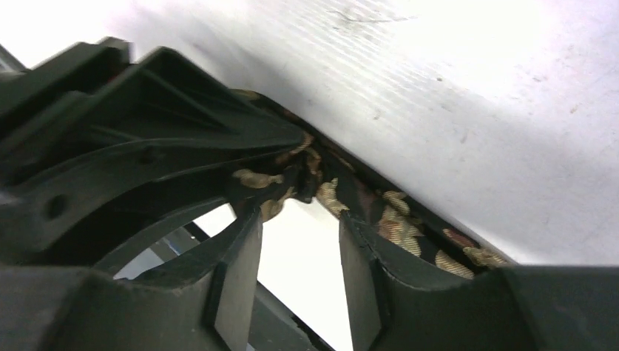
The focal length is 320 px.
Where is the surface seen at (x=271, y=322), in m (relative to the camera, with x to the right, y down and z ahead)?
(-0.042, 0.160, 0.347)

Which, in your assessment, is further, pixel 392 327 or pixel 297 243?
pixel 297 243

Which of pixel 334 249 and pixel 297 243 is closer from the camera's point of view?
pixel 334 249

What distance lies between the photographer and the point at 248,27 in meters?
0.168

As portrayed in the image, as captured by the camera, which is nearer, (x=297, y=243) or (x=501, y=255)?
(x=501, y=255)

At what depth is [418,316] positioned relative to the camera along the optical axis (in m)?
0.051

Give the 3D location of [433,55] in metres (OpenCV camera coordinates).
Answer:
(0.048, -0.046, 0.123)

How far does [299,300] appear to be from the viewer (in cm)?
28.3

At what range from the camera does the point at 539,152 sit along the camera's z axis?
11.8 centimetres

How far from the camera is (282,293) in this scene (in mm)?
296

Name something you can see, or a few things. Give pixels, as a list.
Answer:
- tie (398, 221)

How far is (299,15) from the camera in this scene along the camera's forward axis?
0.485 feet

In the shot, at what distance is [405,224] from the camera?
0.162m

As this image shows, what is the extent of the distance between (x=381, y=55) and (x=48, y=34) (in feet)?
1.185

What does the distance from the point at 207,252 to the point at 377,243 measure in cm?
5.0

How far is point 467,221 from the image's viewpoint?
0.489 feet

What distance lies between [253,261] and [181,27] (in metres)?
0.157

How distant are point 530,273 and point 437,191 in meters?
0.123
